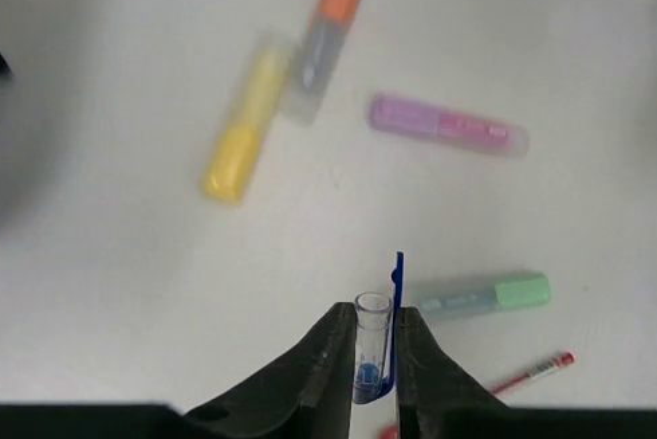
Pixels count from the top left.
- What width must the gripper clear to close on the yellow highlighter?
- Around 0.9 in
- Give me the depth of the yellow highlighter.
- Around 12.2 in
